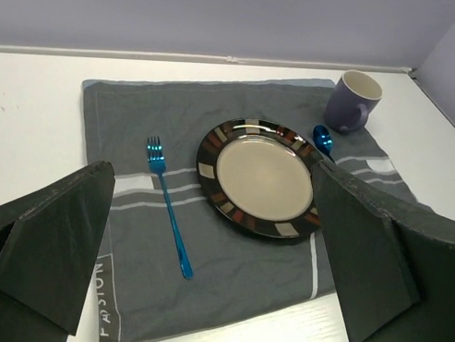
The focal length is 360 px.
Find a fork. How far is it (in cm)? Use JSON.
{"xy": [155, 157], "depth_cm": 53.2}
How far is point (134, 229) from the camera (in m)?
0.452
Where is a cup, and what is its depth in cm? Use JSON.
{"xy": [356, 94], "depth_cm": 62.6}
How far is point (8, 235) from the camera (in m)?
0.079
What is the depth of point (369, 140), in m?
0.705
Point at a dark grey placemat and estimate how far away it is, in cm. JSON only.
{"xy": [245, 276], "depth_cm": 45.0}
